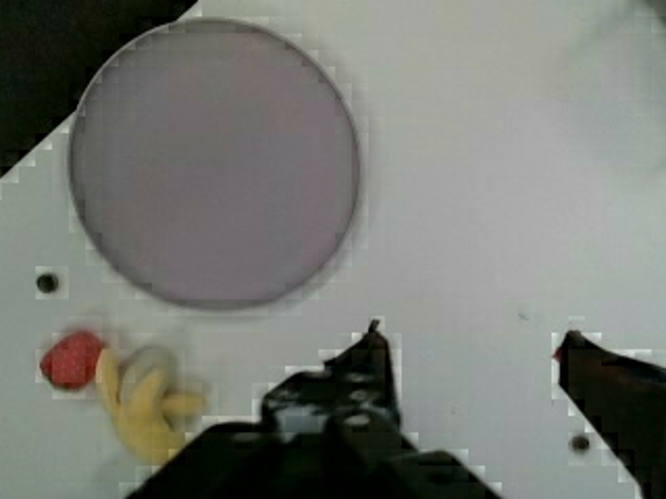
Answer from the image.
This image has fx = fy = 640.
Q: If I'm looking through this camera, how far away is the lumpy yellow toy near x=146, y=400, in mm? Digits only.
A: 540
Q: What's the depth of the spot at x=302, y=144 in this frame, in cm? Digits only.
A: 54.7
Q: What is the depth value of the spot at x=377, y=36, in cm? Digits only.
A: 55.9
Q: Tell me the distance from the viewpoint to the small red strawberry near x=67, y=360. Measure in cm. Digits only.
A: 55.3
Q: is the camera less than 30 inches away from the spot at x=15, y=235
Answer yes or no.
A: Yes
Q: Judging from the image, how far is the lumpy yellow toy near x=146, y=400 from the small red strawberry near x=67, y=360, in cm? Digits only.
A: 7.7
